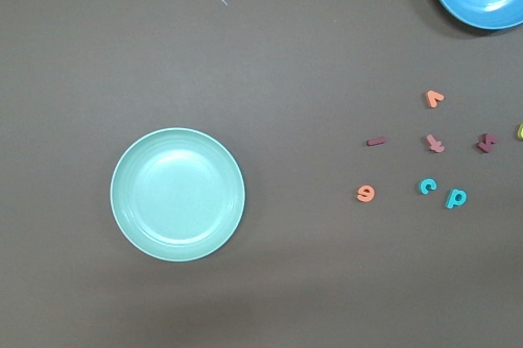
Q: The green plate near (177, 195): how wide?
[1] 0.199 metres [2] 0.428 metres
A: 1
